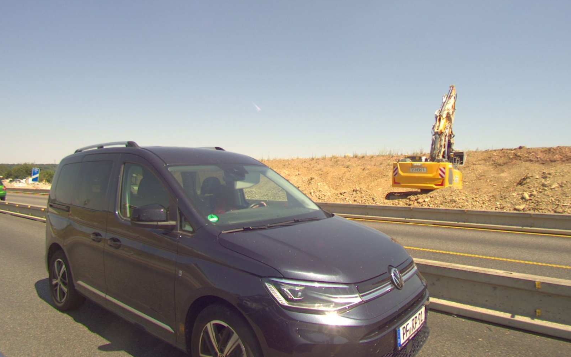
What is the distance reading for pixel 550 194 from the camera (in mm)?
14049

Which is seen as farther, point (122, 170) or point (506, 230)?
point (506, 230)

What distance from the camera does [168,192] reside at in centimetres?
517

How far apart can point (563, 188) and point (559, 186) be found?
0.13m

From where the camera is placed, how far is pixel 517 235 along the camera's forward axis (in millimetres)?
9023

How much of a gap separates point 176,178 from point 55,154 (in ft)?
5.05

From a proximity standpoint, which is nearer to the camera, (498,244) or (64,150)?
(64,150)

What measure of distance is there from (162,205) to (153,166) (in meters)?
0.79

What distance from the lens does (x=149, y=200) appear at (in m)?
4.96

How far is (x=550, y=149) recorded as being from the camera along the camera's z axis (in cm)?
3400

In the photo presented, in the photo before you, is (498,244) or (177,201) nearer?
(177,201)

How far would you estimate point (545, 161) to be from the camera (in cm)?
3304

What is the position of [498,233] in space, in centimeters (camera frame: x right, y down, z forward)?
(532, 134, 927)

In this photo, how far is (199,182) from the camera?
4.56 meters

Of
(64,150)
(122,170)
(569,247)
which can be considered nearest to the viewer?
(122,170)

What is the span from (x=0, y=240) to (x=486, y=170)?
122 ft

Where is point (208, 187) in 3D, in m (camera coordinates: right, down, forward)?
(-1.00, 0.12, 4.57)

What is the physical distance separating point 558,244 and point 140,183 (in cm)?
832

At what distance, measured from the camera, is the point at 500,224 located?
9.81 m

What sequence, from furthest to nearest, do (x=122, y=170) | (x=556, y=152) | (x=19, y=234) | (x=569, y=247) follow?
(x=556, y=152), (x=19, y=234), (x=569, y=247), (x=122, y=170)

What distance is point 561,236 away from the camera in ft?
29.1

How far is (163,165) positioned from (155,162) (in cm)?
11

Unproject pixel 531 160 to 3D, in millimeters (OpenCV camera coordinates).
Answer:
(22343, -1633, 33651)
